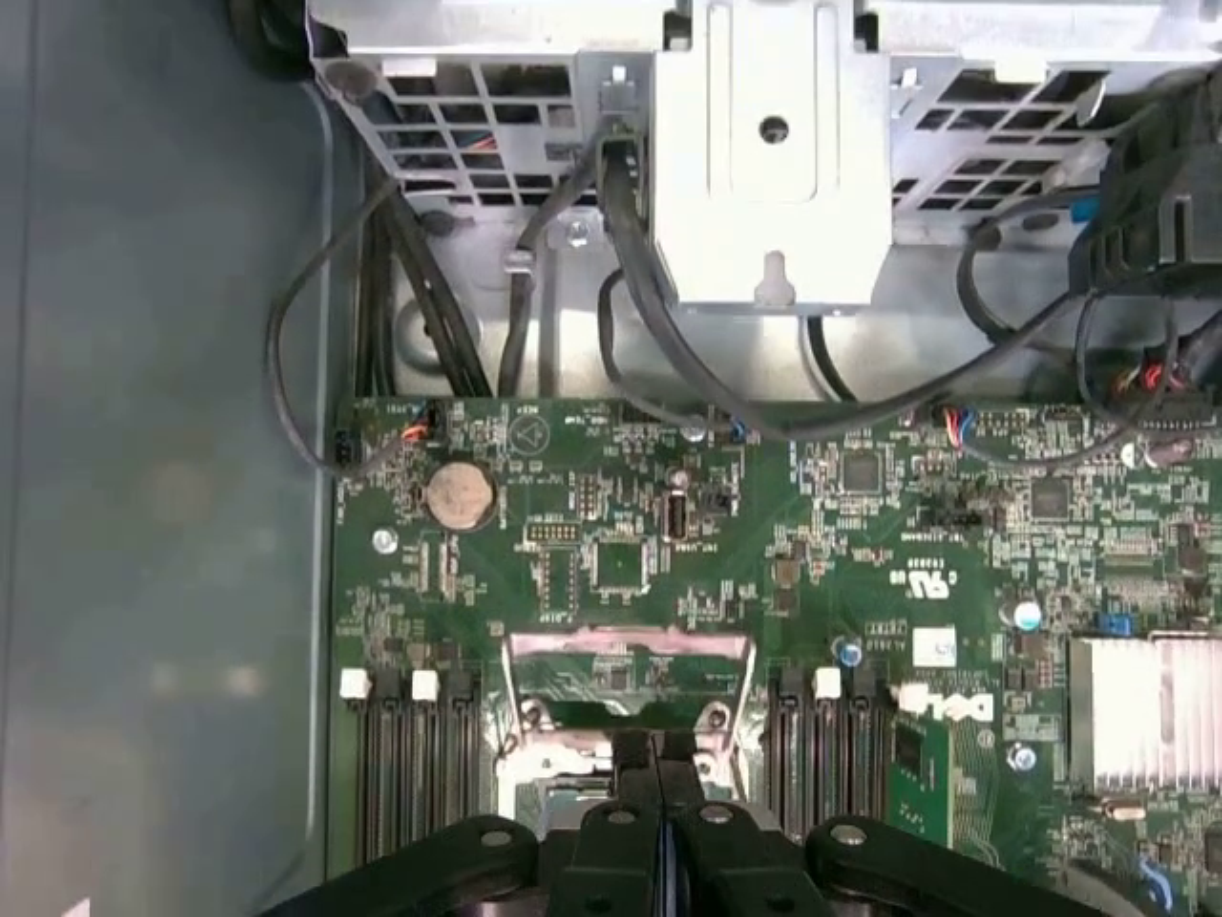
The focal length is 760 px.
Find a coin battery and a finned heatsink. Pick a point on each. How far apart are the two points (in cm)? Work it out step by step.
Coin battery: pixel (461, 497), depth ≈ 22.7 cm
Finned heatsink: pixel (1146, 713), depth ≈ 21.8 cm
Offset in the image plane ≈ 21.1 cm
Depth offset = 22.7 - 21.8 = 0.9 cm
Total distance = sqrt(offset in the image plane^2 + depth offset^2) = sqrt(21.1^2 + 0.9^2) = 21.1 cm
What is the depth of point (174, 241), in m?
0.15
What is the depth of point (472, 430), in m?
0.23
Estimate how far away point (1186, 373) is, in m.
0.23
